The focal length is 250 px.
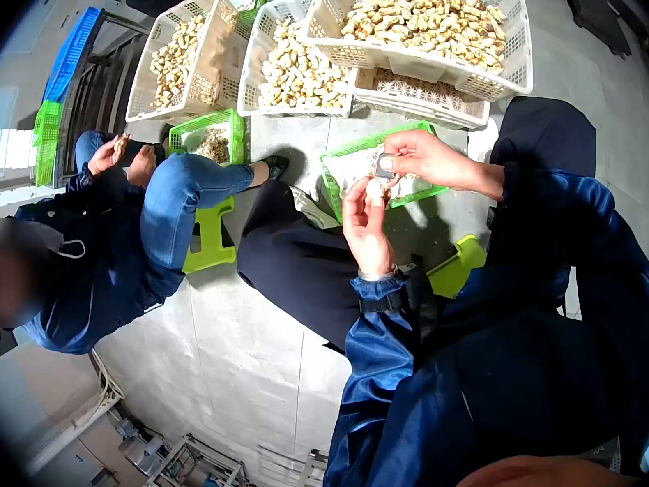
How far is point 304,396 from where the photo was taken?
41.07 inches

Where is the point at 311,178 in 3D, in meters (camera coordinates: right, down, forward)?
(-0.045, -0.218, 0.832)

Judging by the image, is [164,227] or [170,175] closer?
[170,175]

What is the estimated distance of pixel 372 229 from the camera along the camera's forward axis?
1.093ft

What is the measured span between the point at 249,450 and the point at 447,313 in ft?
5.962

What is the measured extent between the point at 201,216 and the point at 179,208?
0.358 m

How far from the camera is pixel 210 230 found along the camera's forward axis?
816mm

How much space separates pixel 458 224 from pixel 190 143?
3.487ft

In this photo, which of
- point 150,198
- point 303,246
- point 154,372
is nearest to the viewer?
point 303,246

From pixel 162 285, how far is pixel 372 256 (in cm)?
56.6

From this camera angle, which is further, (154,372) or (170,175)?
(154,372)

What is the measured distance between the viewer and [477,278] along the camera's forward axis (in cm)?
39.0

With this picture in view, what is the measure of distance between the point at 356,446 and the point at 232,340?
94.8 centimetres

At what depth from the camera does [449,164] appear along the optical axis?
0.258 m

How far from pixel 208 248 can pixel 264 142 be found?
1.375ft

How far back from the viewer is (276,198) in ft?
1.672

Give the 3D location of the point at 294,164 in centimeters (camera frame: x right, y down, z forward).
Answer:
(-10.1, -26.5, 82.3)

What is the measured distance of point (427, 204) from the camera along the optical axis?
0.754 m

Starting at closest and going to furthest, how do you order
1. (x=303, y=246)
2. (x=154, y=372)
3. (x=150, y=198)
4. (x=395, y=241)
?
(x=303, y=246) < (x=150, y=198) < (x=395, y=241) < (x=154, y=372)

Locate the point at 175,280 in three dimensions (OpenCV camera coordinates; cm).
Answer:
(-41.9, 10.2, 61.7)

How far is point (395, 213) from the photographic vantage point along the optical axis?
0.782 meters

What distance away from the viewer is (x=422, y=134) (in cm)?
27.5
